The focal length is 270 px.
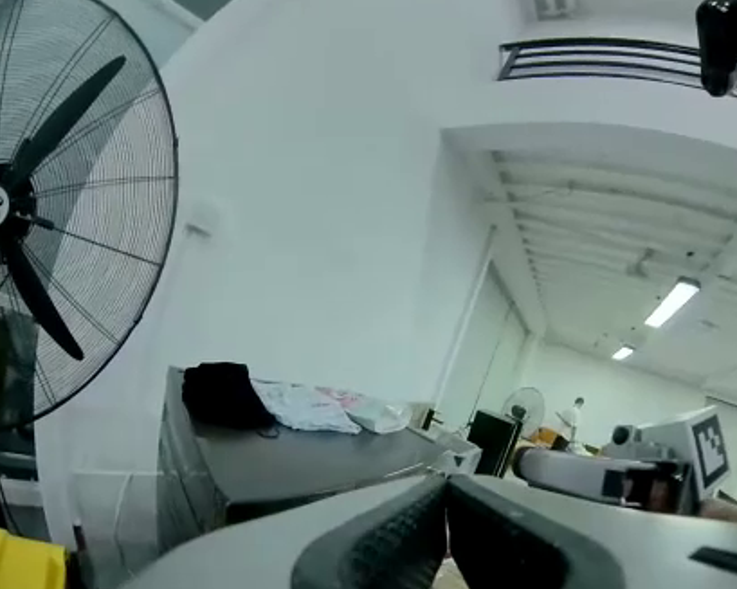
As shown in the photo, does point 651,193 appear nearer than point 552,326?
Yes

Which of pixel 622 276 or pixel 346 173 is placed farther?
pixel 622 276

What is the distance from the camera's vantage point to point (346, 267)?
1.325 meters

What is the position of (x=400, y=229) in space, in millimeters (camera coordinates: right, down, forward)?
(173, -367, 1537)

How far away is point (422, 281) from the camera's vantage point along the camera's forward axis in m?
1.765

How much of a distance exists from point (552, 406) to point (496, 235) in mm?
3473

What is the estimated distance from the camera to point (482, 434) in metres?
1.996

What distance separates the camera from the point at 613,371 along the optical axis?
3.291 metres

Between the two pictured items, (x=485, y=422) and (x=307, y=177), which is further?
(x=485, y=422)

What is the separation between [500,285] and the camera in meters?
3.151

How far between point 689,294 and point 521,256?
1823 mm

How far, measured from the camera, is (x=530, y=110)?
47.36 inches

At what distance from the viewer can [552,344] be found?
4.102 m

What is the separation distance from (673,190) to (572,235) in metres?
1.088

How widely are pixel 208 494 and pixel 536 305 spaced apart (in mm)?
4560

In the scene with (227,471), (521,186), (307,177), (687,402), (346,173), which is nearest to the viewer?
(227,471)

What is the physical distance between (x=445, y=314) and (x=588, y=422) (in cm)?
379.7

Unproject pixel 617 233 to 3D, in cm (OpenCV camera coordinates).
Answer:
(205.7, -63.0, 171.9)

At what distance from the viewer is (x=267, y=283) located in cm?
107.1

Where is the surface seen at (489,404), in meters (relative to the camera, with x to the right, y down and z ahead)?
(1.791, 1.666, 3.603)

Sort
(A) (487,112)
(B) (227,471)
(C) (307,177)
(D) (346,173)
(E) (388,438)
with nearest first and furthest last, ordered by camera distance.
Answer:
(B) (227,471) < (E) (388,438) < (C) (307,177) < (D) (346,173) < (A) (487,112)

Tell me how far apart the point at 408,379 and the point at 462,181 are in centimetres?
149.6

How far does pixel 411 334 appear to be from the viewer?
70.11 inches
